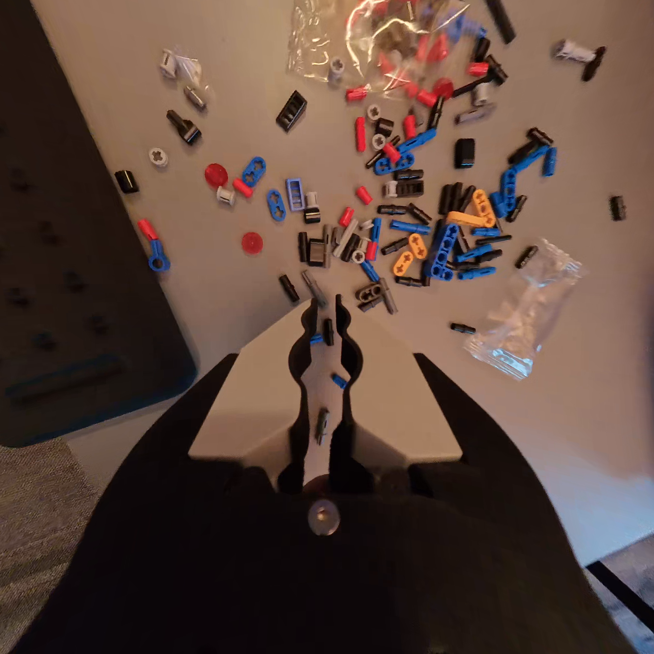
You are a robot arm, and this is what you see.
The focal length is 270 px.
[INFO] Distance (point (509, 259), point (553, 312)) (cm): 4.9
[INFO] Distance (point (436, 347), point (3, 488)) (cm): 105.7
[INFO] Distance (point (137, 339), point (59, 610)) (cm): 11.1
